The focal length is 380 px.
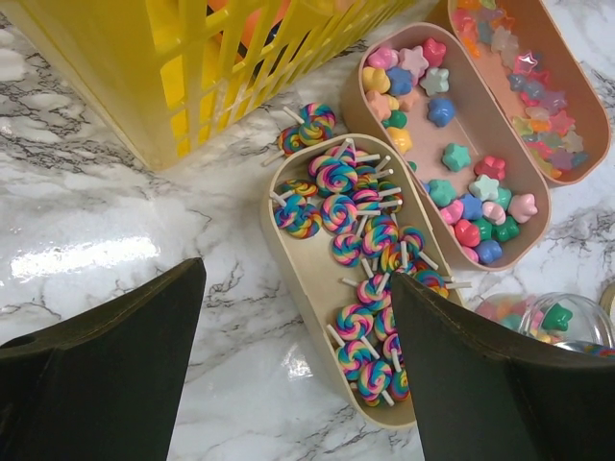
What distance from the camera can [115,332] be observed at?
0.085m

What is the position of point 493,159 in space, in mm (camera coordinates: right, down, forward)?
(151, -62, 307)

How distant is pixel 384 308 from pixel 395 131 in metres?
0.128

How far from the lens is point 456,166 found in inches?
11.91

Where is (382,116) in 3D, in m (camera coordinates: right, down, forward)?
(0.052, -0.084, 0.266)

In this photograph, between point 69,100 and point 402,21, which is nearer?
point 69,100

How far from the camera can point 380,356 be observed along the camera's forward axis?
0.263 metres

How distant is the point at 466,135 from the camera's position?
31.9cm

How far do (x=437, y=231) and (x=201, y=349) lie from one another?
181 millimetres

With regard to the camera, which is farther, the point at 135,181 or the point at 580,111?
the point at 580,111

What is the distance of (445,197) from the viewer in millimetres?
289

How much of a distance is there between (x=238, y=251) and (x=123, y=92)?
0.164 metres

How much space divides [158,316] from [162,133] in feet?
0.297

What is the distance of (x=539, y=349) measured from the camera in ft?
0.241

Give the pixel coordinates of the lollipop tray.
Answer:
[303, 264]

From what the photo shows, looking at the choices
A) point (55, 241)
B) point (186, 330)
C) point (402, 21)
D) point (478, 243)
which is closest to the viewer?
point (186, 330)

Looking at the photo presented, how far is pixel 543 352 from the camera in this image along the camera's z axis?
7.0 centimetres

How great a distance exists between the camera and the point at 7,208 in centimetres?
22.2
